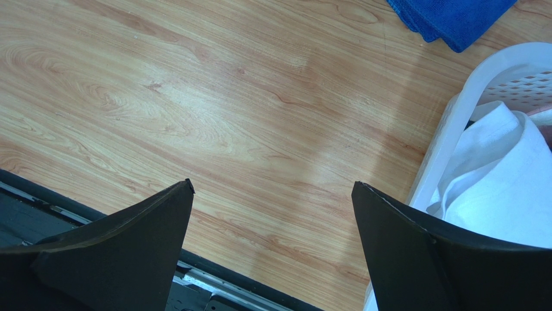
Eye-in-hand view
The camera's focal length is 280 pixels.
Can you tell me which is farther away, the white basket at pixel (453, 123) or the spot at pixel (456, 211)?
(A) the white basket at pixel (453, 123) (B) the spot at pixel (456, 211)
B
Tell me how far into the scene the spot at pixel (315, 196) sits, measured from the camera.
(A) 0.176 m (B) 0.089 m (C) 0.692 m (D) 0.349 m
D
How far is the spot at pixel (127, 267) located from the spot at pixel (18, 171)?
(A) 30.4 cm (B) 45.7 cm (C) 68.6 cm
B
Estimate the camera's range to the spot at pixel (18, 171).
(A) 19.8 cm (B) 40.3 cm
B
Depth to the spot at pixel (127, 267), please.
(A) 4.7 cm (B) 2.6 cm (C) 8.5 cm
C
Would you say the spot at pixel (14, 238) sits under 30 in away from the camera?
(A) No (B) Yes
B
